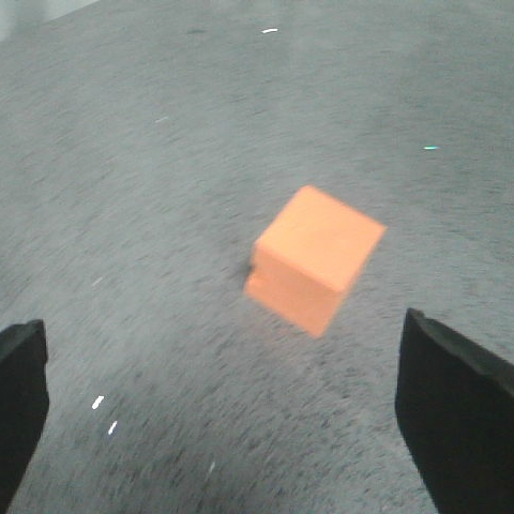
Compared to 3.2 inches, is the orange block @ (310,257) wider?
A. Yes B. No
B
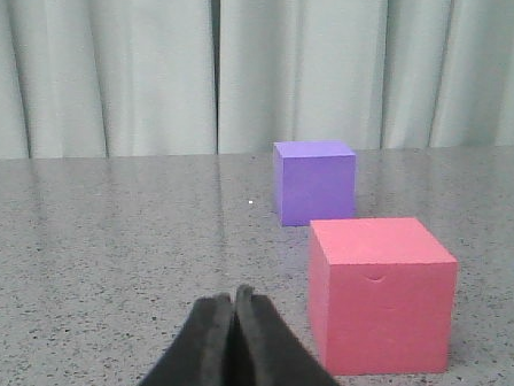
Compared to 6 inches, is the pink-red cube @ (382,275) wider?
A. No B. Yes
A
